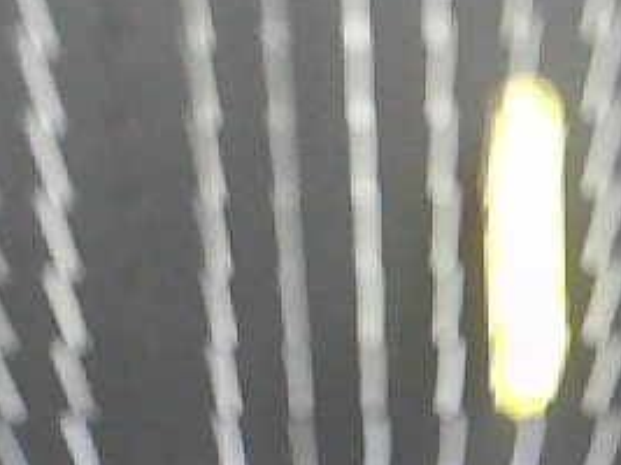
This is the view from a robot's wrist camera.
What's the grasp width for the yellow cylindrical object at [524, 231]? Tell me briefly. Maybe 0.6 inches.
